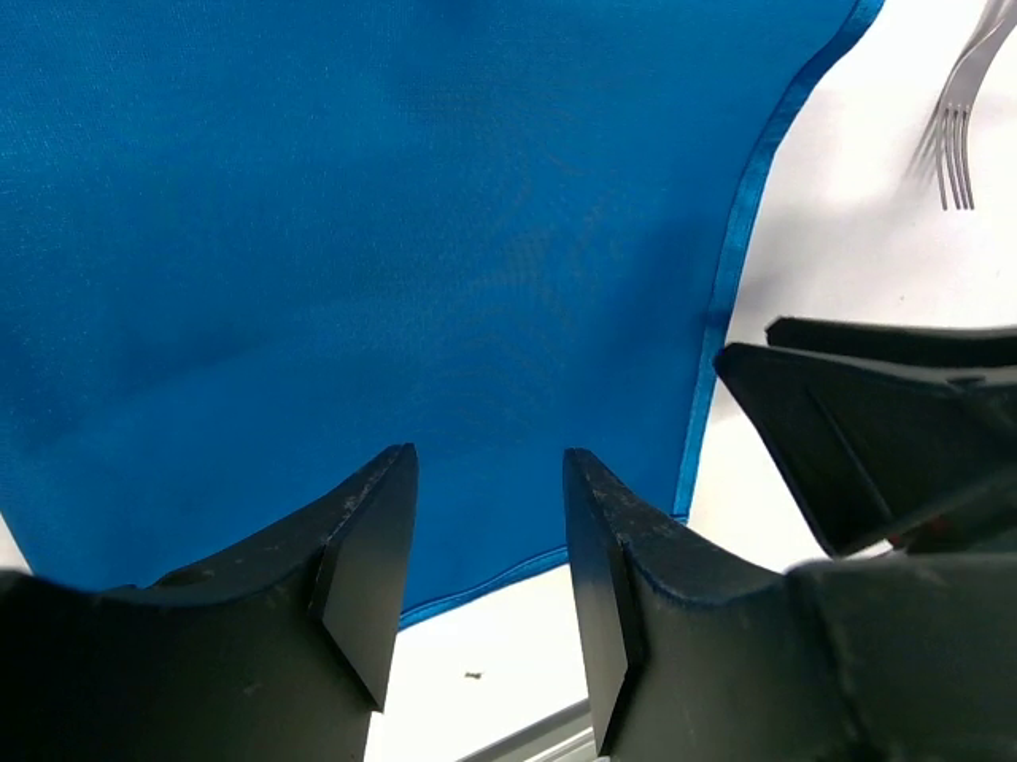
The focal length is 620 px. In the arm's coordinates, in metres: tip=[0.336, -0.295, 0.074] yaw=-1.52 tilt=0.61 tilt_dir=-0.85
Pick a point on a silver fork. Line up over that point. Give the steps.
Silver fork: at (941, 151)
Spot straight below the gripper: (404, 359)
Offset right in the picture ≈ 0.259 m
Offset up in the picture ≈ 0.041 m
Picture right, in the arm's axes = (cos(yaw), sin(yaw)) = (cos(-1.52), sin(-1.52)) = (0.051, -0.999)
Picture up, in the arm's axes = (-sin(yaw), cos(yaw)) = (0.999, 0.051)
Move = offset right × picture right + offset up × picture up = 0.259 × (0.051, -0.999) + 0.041 × (0.999, 0.051) = (0.054, -0.257) m
Target = tip + move = (0.336, -0.295) + (0.054, -0.257) = (0.390, -0.552) m
Distance to move = √(0.054² + (-0.257)²) = 0.263 m
Lined up already (within 0.02 m)? 0.263 ≥ 0.02, so no
